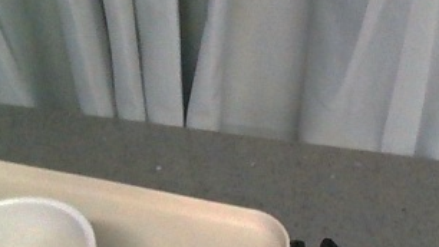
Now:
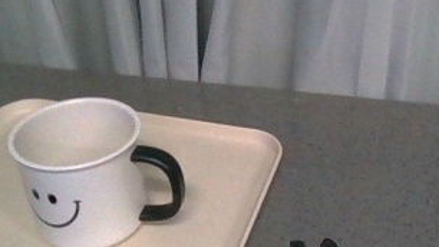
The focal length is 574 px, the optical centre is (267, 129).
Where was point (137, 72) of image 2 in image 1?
[108, 112]
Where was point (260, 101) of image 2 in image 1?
[260, 156]
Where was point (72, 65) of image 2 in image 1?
[28, 101]
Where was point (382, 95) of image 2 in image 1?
[411, 151]
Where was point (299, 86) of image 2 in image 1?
[308, 137]
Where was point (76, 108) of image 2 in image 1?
[4, 214]
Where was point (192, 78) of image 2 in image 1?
[176, 122]
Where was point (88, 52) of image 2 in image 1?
[48, 86]
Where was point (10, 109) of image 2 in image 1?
out of view
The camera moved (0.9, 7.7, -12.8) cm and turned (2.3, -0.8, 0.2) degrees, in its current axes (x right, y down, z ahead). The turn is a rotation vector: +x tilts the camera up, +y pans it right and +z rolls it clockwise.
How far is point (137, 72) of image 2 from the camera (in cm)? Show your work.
Match in image 1: (108, 112)
Lens distortion: small
Without the rotation = (108, 112) rotated by (-2.3, 0.8, -0.2) degrees = (117, 136)
Disparity in y = 136 - 72 = 64 px
Pixels from centre = 136 - 129 = 7 px
Depth = (focal length * move down - pixels from centre * move ahead) / disparity = (574 * 7.7 - 7 * (-12.8)) / 64 = (4419.8 - (-89.6)) / 64 = 4509.4 / 64 = 70.5 cm
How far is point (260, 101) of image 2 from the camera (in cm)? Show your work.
Match in image 1: (260, 156)
Lens distortion: small
Without the rotation = (260, 156) rotated by (-2.3, 0.8, -0.2) degrees = (268, 179)
Disparity in y = 179 - 101 = 78 px
Pixels from centre = 179 - 129 = 50 px
Depth = (focal length * move down - pixels from centre * move ahead) / disparity = (574 * 7.7 - 50 * (-12.8)) / 78 = (4419.8 - (-640)) / 78 = 5059.8 / 78 = 64.9 cm
